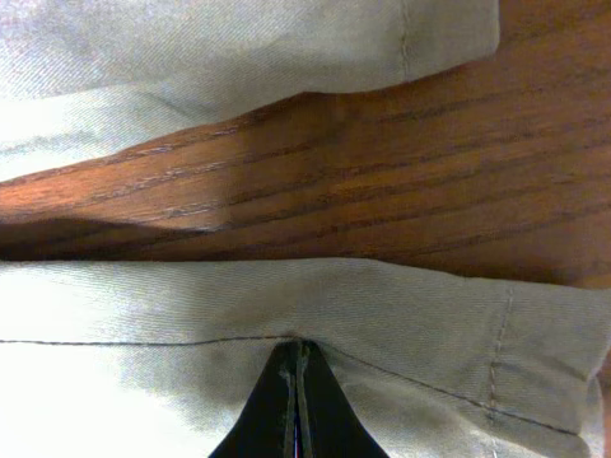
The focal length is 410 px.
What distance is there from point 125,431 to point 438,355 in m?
0.078

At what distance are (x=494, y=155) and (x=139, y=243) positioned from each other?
82mm

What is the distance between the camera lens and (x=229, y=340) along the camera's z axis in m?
0.096

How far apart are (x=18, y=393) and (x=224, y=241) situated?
0.067 metres

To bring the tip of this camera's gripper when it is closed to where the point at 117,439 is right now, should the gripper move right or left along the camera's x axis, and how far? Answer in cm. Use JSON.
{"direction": "left", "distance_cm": 4.4}

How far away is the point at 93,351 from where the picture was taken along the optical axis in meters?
0.098

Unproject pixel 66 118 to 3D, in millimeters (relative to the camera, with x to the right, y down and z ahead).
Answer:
(-54, -25, 91)

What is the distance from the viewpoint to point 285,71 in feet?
0.283

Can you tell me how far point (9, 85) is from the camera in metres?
0.088

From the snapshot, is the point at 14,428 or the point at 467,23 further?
the point at 14,428

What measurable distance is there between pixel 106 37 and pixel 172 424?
0.297 ft

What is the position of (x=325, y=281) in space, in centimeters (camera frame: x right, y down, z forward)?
(0.4, 1.2, 9.3)

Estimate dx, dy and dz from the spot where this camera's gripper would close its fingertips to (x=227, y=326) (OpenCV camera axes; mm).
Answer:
(-15, -12, 0)

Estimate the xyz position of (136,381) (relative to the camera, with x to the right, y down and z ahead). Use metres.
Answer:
(-0.041, 0.037, 0.099)

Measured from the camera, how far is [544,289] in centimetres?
8.9

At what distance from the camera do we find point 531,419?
3.63 inches

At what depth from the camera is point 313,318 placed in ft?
0.306

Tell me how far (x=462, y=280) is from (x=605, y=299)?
2.9 cm

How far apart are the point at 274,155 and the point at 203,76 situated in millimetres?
22

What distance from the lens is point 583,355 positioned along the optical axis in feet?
0.294

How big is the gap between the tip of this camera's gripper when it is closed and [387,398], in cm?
2.2

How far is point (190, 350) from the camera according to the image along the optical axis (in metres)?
0.096
